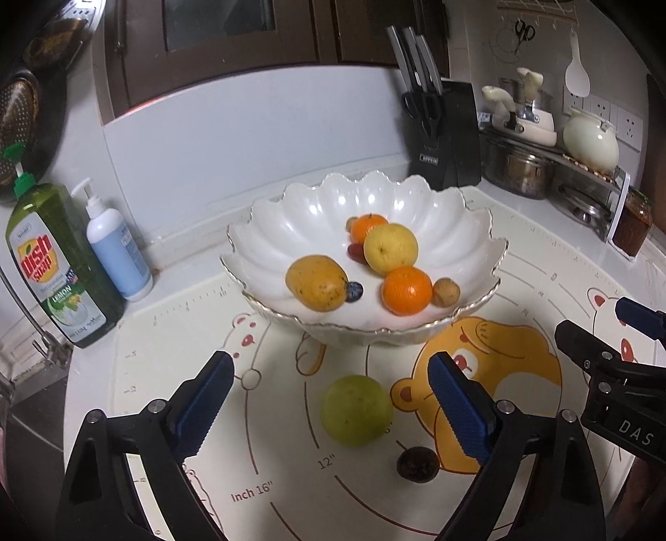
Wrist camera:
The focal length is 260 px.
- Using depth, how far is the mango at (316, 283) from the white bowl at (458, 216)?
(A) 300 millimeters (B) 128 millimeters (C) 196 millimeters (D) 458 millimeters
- C
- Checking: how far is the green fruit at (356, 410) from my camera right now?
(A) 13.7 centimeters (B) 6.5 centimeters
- A
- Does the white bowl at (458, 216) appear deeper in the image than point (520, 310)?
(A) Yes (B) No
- A
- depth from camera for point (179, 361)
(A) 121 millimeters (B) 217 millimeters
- B
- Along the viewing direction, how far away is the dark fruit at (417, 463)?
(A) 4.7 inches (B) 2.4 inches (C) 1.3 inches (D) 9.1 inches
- A
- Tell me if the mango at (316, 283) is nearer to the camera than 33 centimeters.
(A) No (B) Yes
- B
